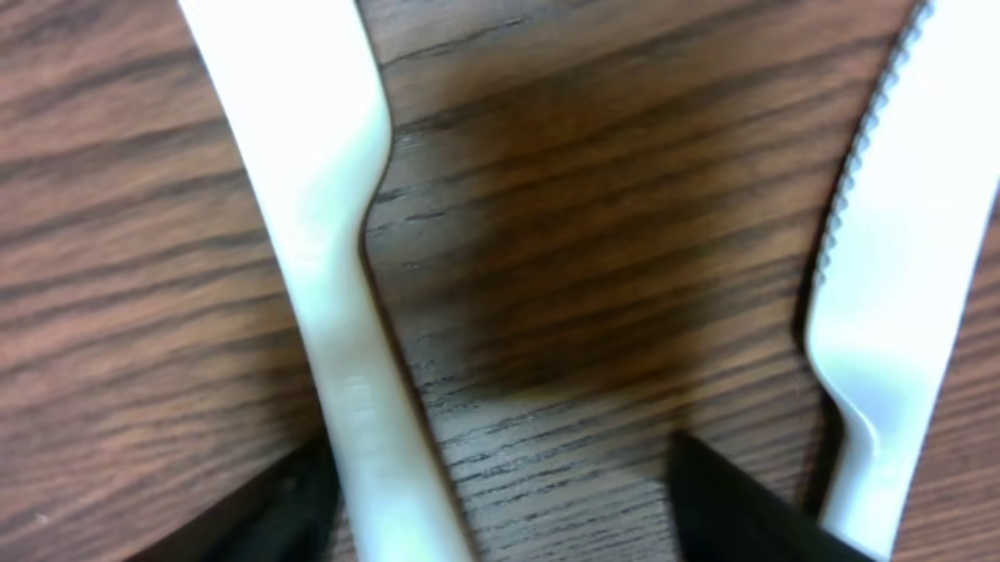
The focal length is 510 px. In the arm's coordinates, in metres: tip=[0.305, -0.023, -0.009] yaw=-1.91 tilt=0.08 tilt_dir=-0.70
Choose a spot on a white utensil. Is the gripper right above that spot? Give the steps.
White utensil: at (908, 224)
Spot straight below the gripper: (494, 459)
Gap right in the image ≈ 0.064 m
Gap up in the image ≈ 0.047 m
Image right, in the arm's axes = (cos(yaw), sin(yaw)) = (cos(-1.91), sin(-1.91)) = (-0.333, -0.943)
Image up, in the arm's axes = (-sin(yaw), cos(yaw)) = (0.943, -0.333)
Move = gap right × image right + gap up × image up = 0.064 × (-0.333, -0.943) + 0.047 × (0.943, -0.333) = (0.023, -0.076) m
New position = tip + move = (0.305, -0.023) + (0.023, -0.076) = (0.328, -0.099) m
Length of the move = √(0.023² + (-0.076)²) = 0.079 m
Lined up (within 0.02 m)? 0.079 ≥ 0.02, so no
